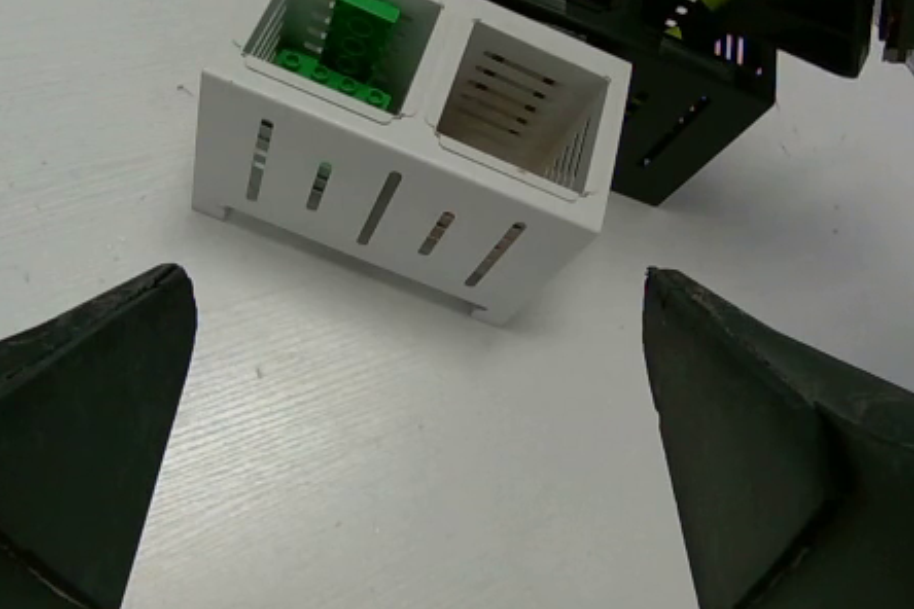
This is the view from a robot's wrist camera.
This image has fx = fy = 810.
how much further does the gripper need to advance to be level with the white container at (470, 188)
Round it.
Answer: 15 centimeters from the fingertips.
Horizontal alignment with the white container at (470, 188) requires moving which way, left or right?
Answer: Confirmed: right.
